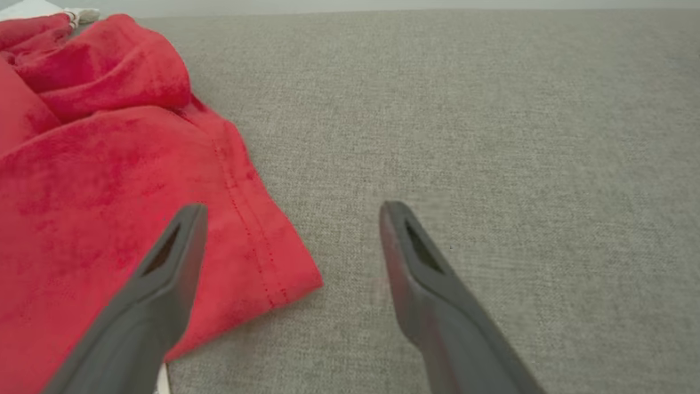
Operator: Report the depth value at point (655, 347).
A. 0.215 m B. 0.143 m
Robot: B. 0.143 m
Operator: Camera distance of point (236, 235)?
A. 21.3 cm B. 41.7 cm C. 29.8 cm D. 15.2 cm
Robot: D. 15.2 cm
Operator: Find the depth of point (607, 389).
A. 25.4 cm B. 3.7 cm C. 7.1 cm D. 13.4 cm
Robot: D. 13.4 cm
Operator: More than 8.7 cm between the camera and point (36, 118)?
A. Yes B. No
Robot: A. Yes
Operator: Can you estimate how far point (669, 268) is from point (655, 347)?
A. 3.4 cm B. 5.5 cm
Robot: A. 3.4 cm
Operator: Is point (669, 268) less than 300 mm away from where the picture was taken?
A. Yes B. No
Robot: A. Yes
